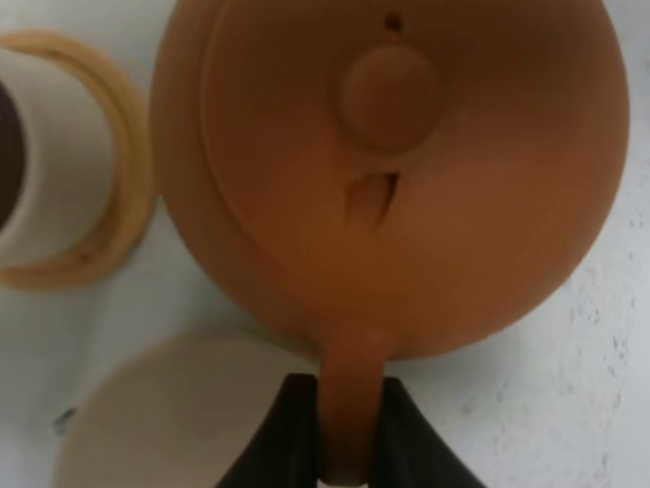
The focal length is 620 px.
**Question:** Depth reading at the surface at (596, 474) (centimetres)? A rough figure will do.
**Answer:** 16cm.

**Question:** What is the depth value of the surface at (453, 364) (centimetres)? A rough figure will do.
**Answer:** 17cm.

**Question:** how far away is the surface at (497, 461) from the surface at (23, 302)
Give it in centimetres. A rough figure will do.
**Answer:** 16cm.

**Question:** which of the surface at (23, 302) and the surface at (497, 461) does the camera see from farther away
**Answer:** The surface at (23, 302).

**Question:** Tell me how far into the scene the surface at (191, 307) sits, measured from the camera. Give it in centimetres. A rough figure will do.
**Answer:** 19cm.

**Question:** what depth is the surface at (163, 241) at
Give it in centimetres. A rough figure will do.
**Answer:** 19cm.

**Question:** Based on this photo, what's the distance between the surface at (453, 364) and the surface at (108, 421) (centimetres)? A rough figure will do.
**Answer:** 11cm.

